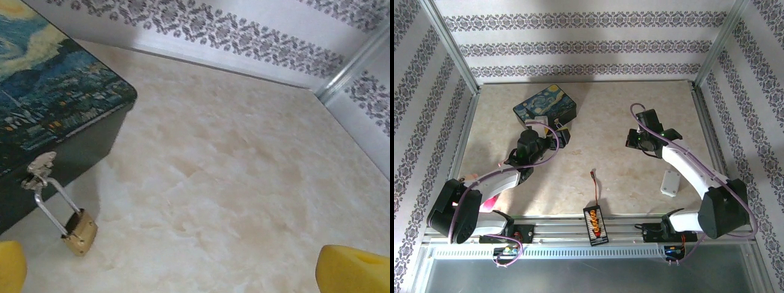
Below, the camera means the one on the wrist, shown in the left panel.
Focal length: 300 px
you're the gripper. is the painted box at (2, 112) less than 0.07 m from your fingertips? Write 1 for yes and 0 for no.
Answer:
0
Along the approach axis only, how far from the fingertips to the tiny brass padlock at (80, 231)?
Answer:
Around 11.3 cm forward.
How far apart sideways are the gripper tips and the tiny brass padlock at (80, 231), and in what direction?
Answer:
7.2 cm left.
